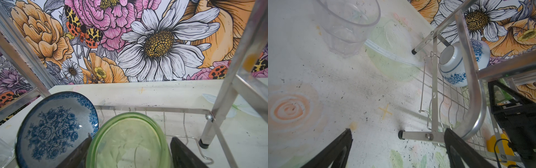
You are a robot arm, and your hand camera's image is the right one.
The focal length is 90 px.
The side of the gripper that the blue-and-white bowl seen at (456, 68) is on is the right.
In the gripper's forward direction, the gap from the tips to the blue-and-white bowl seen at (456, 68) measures 13.6 cm.
